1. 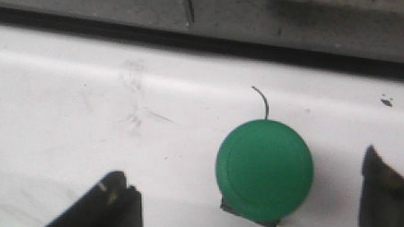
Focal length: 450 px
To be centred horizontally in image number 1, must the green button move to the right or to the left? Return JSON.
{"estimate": "left"}
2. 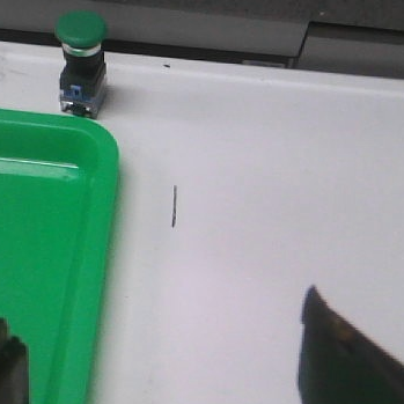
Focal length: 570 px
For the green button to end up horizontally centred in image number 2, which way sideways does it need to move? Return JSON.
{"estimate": "right"}
